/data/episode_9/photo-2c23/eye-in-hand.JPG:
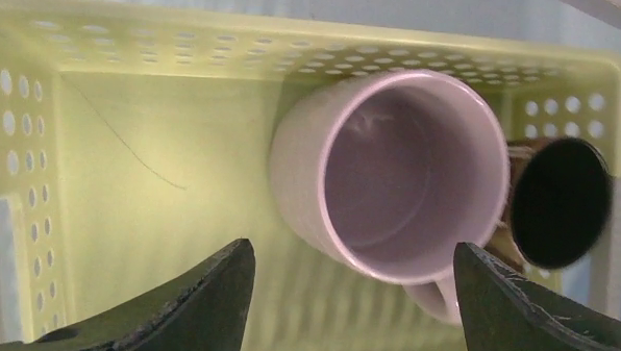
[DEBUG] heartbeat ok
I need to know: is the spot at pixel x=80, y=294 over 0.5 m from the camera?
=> no
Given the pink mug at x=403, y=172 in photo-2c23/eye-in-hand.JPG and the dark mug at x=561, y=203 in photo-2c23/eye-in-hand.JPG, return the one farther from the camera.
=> the pink mug
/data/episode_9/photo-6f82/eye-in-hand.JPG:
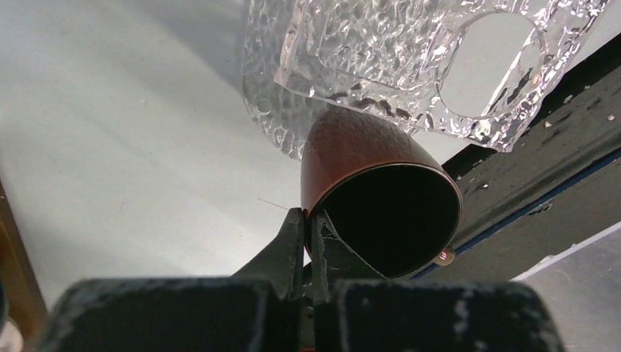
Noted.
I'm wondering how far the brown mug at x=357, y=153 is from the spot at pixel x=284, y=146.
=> 0.101 m
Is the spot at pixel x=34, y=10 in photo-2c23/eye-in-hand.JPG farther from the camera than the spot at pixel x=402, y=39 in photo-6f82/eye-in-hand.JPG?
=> no
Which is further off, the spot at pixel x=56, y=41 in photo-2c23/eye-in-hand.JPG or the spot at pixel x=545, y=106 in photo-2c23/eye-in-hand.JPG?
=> the spot at pixel x=545, y=106 in photo-2c23/eye-in-hand.JPG
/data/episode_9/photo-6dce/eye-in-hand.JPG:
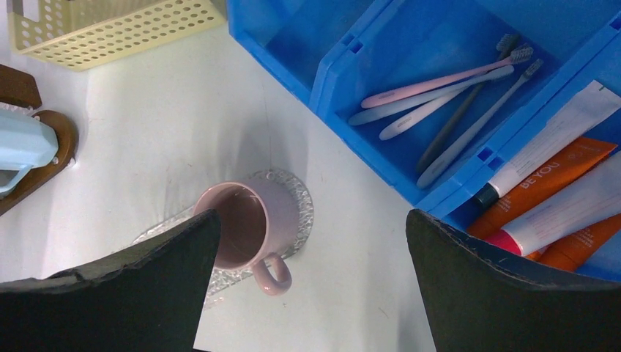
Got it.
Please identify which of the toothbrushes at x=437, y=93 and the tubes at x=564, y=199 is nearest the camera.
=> the tubes
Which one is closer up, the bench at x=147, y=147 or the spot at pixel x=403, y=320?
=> the spot at pixel x=403, y=320
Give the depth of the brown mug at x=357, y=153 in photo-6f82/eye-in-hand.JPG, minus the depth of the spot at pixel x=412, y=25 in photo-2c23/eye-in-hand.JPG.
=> -0.141 m
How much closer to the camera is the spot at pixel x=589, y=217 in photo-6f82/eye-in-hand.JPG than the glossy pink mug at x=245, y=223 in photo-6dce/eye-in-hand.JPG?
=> 0.149 m
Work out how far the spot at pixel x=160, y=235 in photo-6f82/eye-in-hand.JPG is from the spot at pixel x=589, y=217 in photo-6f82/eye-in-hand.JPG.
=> 0.329 m
